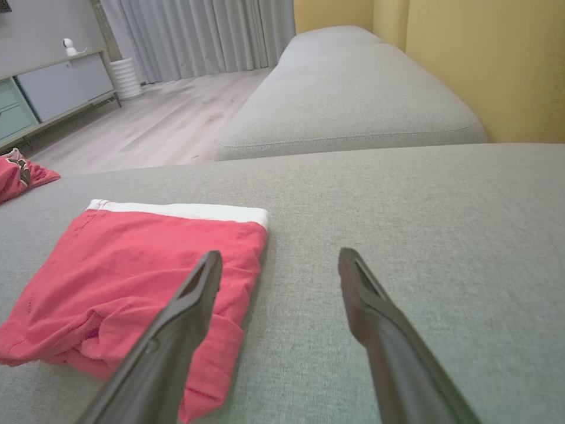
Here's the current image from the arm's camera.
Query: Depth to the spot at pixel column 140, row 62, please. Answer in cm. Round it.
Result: 371 centimetres.
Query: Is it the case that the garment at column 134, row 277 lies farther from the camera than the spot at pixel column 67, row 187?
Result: No.
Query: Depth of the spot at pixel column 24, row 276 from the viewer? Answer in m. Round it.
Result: 0.27 metres.
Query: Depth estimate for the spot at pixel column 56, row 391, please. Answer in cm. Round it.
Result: 17 centimetres.
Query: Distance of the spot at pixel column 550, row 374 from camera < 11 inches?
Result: Yes.
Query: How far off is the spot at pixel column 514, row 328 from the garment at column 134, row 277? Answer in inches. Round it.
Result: 10 inches.
